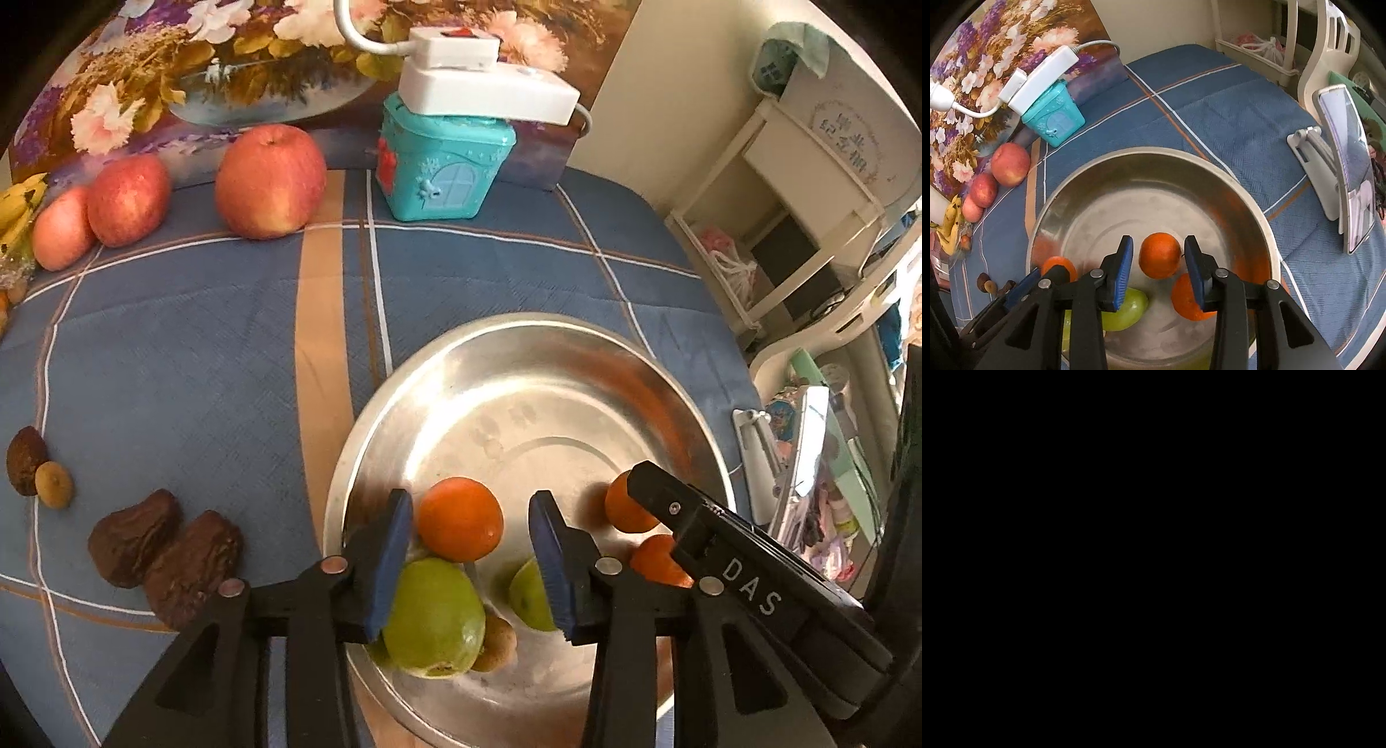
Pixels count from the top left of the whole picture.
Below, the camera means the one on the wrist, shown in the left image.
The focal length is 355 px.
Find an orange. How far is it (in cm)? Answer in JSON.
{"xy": [459, 518], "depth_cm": 13.2}
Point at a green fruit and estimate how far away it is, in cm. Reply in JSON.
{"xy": [435, 616], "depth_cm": 10.6}
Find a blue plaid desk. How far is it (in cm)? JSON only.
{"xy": [173, 356], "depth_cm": 13.8}
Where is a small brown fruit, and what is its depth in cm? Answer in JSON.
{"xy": [495, 641], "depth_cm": 12.1}
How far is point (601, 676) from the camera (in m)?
0.04
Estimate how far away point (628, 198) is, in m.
0.38
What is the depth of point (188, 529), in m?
0.10
